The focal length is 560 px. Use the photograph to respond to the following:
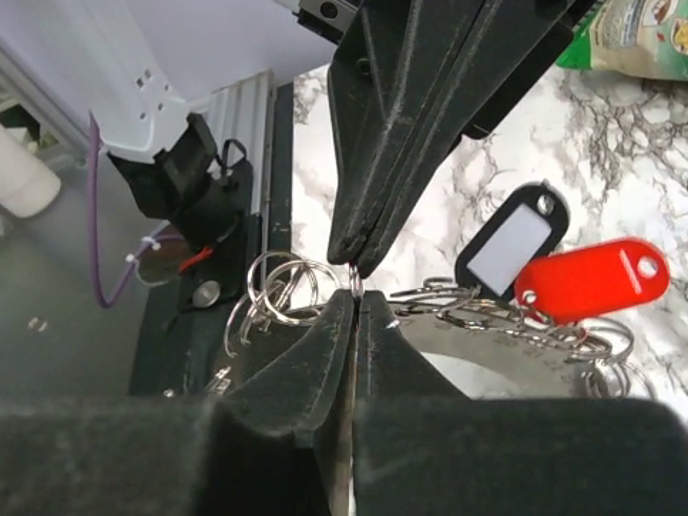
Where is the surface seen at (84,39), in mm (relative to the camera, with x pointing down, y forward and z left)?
(-152, 390, 179)

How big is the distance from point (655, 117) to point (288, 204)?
36.6 cm

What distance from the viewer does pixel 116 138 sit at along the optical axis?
47.3 cm

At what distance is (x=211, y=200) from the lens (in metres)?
0.563

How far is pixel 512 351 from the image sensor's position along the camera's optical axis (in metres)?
0.180

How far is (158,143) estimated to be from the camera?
0.473 meters

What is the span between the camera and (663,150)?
17.54 inches

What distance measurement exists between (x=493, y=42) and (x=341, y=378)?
8.8cm

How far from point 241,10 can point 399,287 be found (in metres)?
0.463

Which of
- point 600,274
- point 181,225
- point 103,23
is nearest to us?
point 600,274

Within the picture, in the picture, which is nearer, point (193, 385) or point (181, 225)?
point (193, 385)

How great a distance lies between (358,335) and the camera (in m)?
0.111

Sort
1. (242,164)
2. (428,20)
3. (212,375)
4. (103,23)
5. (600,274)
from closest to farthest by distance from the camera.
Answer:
(428,20)
(600,274)
(103,23)
(212,375)
(242,164)

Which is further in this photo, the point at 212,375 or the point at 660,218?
the point at 212,375

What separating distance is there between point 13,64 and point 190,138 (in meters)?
0.392

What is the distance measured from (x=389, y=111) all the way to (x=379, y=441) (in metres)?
0.109

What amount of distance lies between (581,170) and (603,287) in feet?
1.097

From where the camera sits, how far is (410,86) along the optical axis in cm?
12.9

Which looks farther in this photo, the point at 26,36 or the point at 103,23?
the point at 26,36

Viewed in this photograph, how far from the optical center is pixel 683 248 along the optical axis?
0.389 m

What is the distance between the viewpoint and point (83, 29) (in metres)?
0.384

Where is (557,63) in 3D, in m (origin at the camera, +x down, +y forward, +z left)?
(-0.185, 0.509, -0.203)

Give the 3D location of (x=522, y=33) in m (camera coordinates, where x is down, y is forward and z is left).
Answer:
(-0.054, 0.129, -0.043)
